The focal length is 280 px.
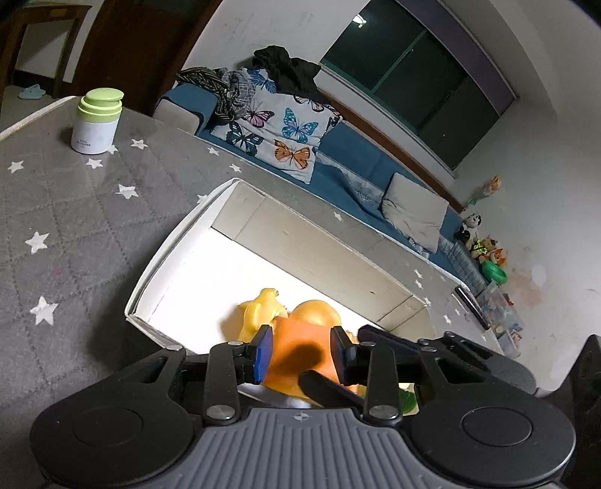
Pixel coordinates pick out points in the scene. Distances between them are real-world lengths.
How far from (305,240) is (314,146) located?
4.552 ft

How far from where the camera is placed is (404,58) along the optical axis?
1.93 metres

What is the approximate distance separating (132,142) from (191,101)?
2.703 ft

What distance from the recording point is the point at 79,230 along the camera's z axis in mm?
189

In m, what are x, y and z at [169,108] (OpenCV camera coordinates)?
(-0.515, -0.596, 0.867)

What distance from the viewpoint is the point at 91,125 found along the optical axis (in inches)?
8.76

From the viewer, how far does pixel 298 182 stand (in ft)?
4.80

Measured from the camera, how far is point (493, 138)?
2.35m

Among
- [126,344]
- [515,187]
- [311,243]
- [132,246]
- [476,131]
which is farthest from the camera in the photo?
[476,131]

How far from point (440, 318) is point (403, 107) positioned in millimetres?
2527

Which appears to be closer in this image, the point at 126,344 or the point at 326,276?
the point at 126,344

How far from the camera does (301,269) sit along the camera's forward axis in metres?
0.31

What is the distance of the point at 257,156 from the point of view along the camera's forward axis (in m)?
1.35

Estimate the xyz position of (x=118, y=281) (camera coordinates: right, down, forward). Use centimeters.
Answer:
(-14.8, 1.4, 18.9)

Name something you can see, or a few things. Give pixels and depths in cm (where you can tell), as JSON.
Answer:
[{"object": "white cardboard box", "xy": [180, 241], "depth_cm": 16.8}, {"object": "orange block toy", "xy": [297, 357]}, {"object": "green lid", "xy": [97, 117], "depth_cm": 22.1}]

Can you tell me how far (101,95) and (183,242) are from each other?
9.31 inches

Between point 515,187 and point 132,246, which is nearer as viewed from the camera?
point 132,246

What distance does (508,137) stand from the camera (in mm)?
2176
